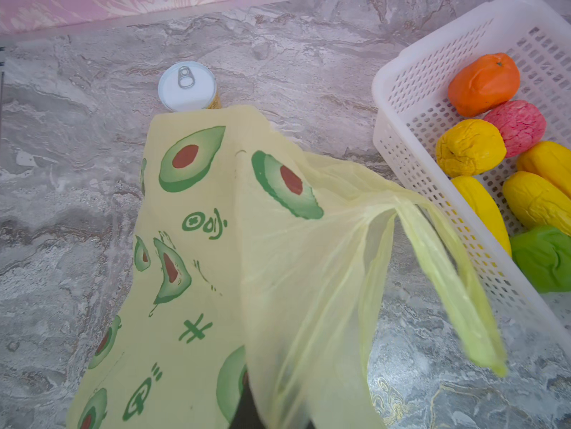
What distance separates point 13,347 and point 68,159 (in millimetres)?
235

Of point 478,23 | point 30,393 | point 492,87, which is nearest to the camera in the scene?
point 30,393

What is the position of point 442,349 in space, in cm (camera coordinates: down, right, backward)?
(15.9, 19.8, -32.0)

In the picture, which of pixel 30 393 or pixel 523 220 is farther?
pixel 523 220

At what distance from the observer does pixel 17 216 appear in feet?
1.02

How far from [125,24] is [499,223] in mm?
622

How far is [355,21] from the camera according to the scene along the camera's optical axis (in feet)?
1.39

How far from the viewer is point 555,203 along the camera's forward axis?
317mm

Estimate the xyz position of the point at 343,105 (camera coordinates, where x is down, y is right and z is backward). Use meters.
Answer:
(-0.162, 0.090, -0.385)

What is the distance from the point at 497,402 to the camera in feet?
1.02

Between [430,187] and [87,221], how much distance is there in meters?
0.44

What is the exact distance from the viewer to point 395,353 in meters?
0.31

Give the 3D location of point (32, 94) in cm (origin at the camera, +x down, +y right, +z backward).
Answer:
(-17.6, -39.8, -35.0)

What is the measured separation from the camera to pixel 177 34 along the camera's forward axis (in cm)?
39.2

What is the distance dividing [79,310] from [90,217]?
0.11 meters

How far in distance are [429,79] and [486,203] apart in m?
0.18

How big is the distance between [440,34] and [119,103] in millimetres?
453

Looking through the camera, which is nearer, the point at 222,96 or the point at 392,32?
the point at 222,96

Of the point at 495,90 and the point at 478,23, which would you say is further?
the point at 495,90

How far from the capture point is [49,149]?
333 mm

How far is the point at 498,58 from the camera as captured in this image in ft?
1.12

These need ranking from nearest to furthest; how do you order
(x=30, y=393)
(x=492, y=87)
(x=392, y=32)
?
(x=30, y=393) → (x=492, y=87) → (x=392, y=32)

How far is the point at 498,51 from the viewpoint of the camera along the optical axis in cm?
36.5
